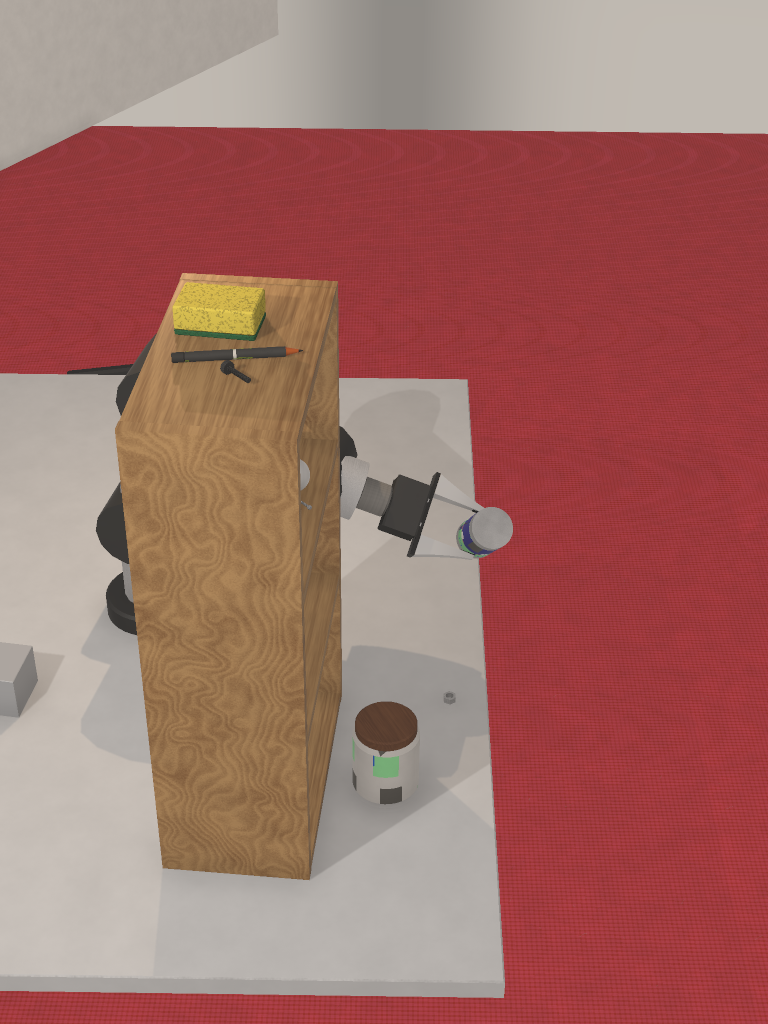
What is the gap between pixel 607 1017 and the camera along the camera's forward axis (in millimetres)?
2854

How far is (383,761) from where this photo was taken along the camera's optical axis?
1.952 metres

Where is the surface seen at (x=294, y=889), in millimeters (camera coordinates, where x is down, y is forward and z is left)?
(450, 1891, 107)

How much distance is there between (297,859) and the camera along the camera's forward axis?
1.883 m

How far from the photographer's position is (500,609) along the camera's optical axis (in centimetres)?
378.6

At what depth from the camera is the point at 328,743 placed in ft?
6.790

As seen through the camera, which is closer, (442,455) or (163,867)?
(163,867)

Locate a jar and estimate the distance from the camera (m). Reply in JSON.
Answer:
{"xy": [385, 752], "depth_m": 1.948}

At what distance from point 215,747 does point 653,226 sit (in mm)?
4056

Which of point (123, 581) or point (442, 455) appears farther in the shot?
point (442, 455)

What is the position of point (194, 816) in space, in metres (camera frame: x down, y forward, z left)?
(0.357, 1.857, 0.222)

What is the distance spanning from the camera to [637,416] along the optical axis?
4.487 metres

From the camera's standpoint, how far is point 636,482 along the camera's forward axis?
4.222 m

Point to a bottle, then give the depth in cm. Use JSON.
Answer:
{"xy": [485, 532], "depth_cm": 204.6}

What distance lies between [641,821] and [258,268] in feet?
8.542

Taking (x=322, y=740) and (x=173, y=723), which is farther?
(x=322, y=740)

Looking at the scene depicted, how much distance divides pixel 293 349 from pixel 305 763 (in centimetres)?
47.2

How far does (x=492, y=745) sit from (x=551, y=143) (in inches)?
129.34

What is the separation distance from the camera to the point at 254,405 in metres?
1.583
